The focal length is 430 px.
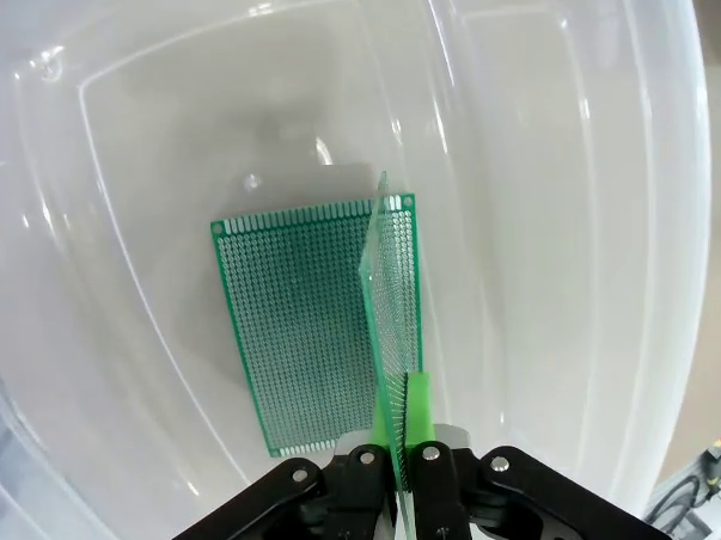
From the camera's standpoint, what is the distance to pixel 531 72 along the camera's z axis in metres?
0.170

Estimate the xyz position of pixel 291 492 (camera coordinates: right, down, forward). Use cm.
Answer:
(-1.6, 5.2, 9.1)

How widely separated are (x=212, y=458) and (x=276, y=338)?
79mm

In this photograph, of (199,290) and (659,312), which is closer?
(199,290)

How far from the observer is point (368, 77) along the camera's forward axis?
0.155 metres

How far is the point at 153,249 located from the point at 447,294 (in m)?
0.128

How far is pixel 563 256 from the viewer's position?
0.205 meters

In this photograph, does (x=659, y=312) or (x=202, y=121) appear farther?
(x=659, y=312)

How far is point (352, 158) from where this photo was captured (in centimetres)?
16.5

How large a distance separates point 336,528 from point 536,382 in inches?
7.37

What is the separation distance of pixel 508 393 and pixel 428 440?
0.457ft

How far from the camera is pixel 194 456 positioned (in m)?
0.196

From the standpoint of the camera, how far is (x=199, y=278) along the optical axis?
0.550 feet

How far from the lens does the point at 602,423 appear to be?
10.34 inches

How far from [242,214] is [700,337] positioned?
13.17 inches

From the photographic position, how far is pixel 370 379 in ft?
0.655

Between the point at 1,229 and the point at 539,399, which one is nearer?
the point at 1,229

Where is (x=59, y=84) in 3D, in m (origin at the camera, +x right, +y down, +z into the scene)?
(-0.116, -0.073, 0.128)

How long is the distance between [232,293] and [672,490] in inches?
35.71

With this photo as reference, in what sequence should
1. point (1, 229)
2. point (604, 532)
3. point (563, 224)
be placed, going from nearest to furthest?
point (604, 532) → point (1, 229) → point (563, 224)

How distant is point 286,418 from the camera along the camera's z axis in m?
0.199

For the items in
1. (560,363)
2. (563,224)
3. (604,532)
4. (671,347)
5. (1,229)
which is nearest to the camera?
(604,532)

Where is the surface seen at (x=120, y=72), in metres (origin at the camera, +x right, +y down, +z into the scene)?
(-0.090, -0.075, 0.133)
